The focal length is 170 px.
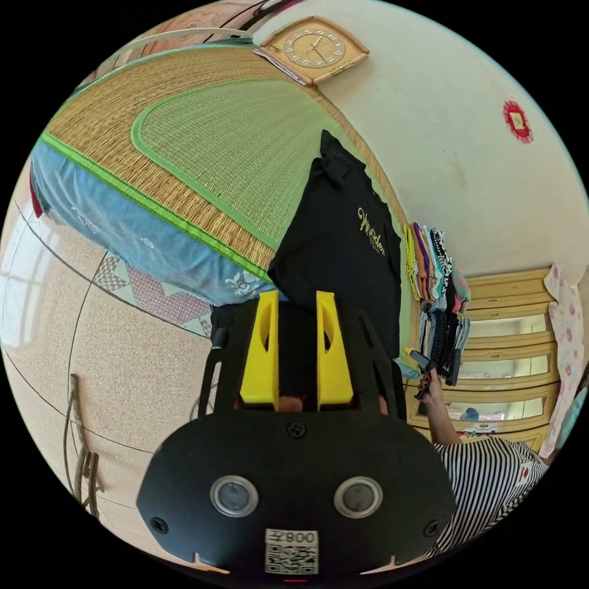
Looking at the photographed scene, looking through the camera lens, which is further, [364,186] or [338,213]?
[364,186]

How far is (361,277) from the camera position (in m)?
0.47

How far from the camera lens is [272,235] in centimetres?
28.2

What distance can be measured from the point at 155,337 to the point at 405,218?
1.80 meters

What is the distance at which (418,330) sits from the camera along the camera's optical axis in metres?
1.17

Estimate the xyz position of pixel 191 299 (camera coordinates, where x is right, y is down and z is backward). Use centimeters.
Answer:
(-50.4, 0.1, -72.6)

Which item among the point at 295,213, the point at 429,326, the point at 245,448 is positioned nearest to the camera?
the point at 245,448

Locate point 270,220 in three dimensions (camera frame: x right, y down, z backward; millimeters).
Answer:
(-49, -139, -283)

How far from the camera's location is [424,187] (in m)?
0.85

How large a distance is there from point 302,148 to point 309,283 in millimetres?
393

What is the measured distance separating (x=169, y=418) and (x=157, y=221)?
915mm

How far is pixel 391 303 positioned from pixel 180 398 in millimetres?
1071

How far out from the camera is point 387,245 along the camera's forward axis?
0.70 metres

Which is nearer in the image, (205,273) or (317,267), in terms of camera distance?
(205,273)

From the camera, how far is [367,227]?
0.55 metres

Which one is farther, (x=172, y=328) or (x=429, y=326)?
(x=429, y=326)

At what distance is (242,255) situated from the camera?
0.797ft

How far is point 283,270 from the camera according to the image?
0.927ft

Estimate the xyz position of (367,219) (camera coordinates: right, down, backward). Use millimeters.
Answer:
(258, -295, -566)

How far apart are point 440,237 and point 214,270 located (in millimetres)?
1295

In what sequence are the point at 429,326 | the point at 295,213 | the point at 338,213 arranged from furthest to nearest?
the point at 429,326
the point at 338,213
the point at 295,213

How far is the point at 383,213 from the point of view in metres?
0.73

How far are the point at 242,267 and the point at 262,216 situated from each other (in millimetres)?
102
